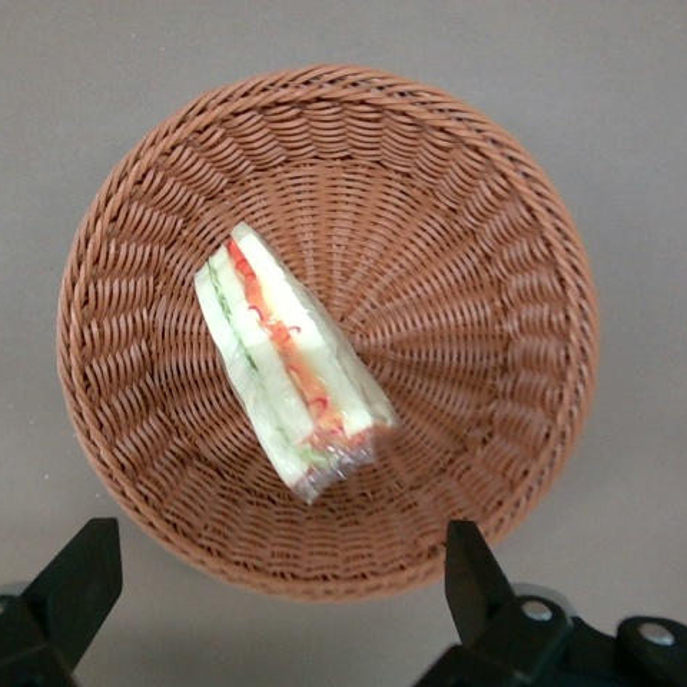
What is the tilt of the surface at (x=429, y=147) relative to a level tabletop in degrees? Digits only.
67
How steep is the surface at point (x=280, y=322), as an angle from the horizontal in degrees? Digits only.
40
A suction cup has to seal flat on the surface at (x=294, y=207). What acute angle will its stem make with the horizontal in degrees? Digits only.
88
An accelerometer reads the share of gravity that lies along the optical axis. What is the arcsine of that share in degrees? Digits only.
82
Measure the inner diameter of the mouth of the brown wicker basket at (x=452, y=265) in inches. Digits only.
10.7
